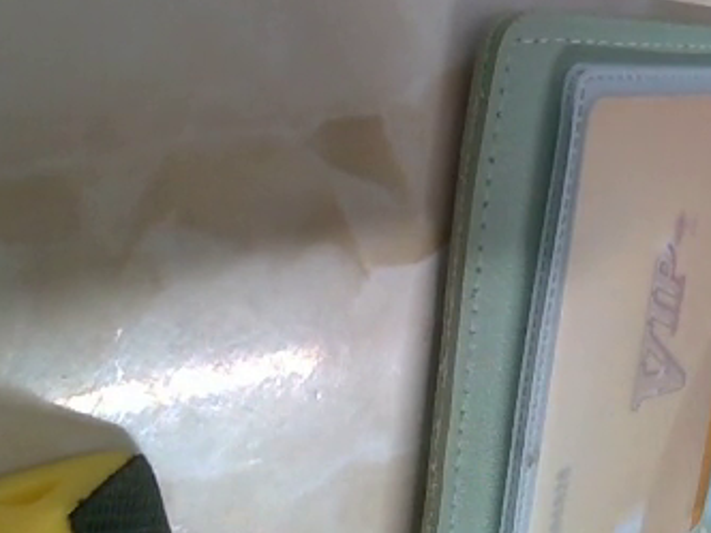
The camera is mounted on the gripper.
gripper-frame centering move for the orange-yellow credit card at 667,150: right: 1.2 inches and up: 0.9 inches
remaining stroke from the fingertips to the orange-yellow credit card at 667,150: 1.8 inches
